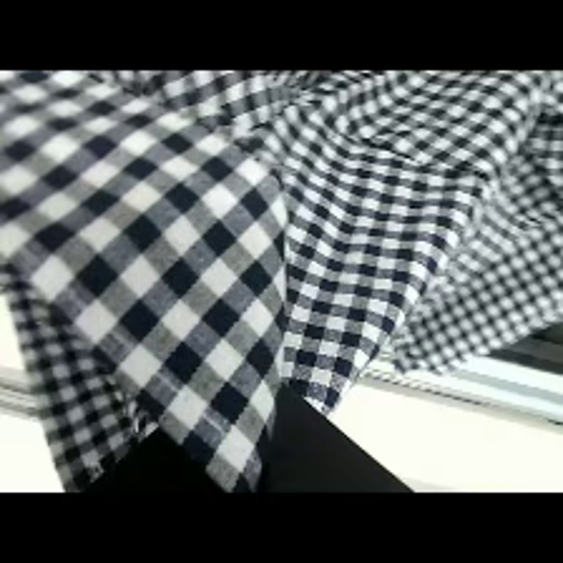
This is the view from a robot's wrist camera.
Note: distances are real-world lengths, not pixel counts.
Work out how far the spot at pixel [333, 458] is from the spot at pixel [441, 441].
=> 373 mm
what is distance of the spot at pixel [549, 378] to the camera
=> 422 mm
What distance is the spot at pixel [519, 436] from the camera at?
=> 445 mm
At what distance from the camera does the spot at pixel [403, 348] appear?
=> 399 mm
